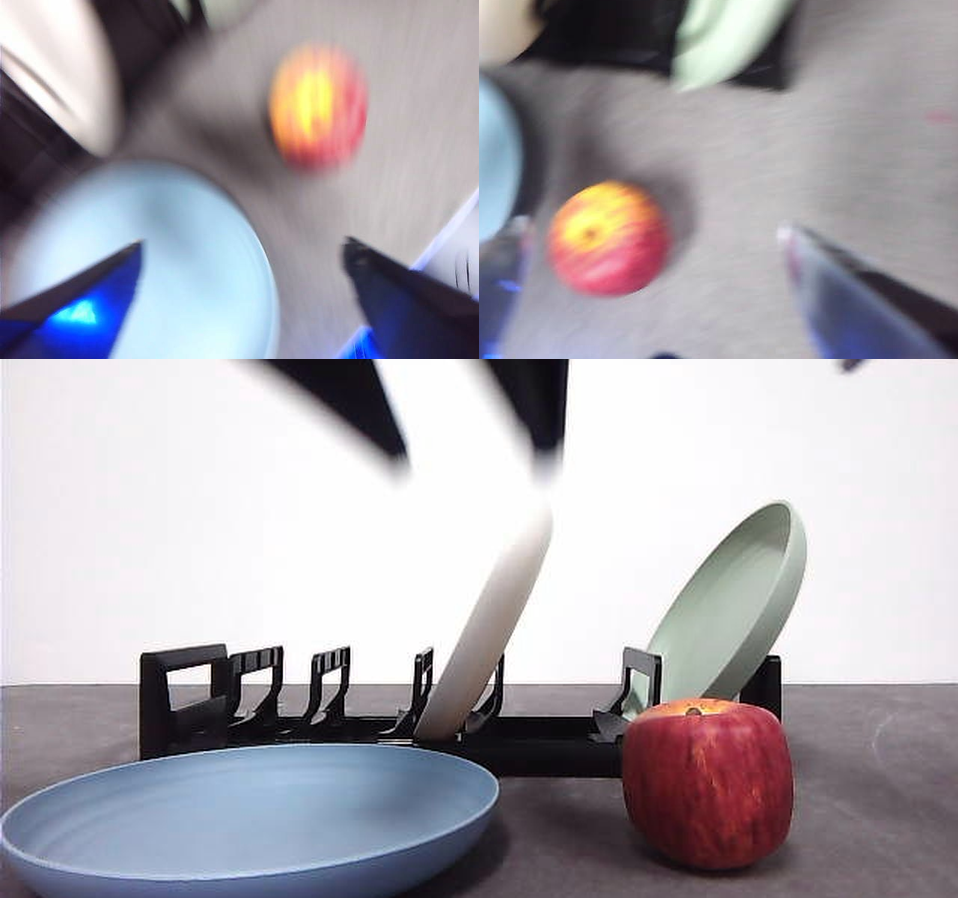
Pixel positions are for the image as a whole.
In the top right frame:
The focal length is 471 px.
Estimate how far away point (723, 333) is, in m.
0.302
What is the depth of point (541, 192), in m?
0.375
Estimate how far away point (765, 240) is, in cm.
31.1
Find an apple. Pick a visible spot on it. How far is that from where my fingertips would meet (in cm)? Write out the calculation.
Where the fingertips would meet: at (657, 233), depth ≈ 13.4 cm
Apple: at (609, 240), depth ≈ 27.6 cm
Ahead = object depth − fingertip depth = 27.6 − 13.4 = 14.2 cm
Right of the fingertips ≈ -2.8 cm
Down from the fingertips ≈ 3.1 cm
Straight-line distance = √(ahead² + right² + down²) = √(14.2² + (-2.8)² + 3.1²) = 14.8 cm
